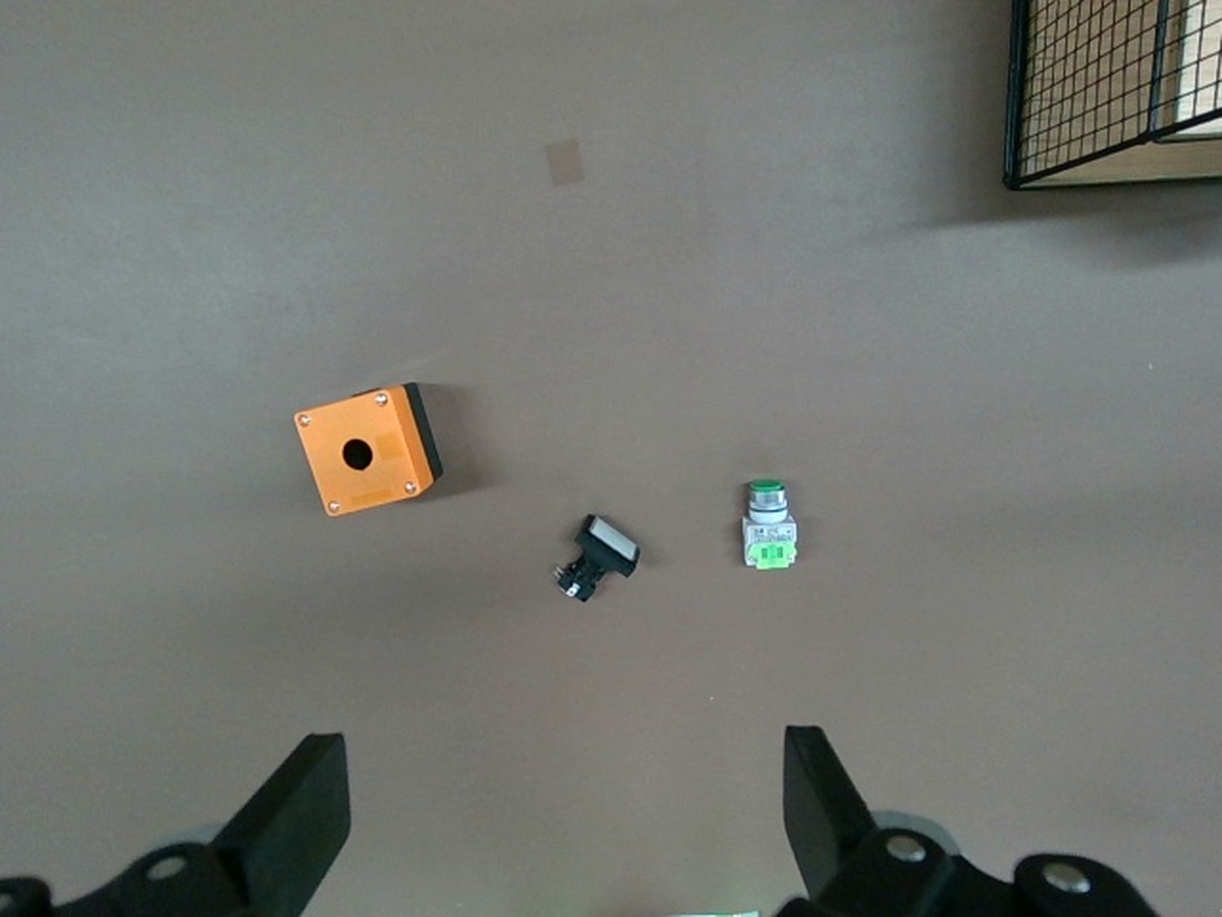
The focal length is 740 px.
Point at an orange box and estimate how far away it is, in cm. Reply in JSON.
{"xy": [371, 449], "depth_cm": 51.4}
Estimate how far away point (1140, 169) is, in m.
0.478
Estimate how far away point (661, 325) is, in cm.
54.9
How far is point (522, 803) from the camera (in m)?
0.640
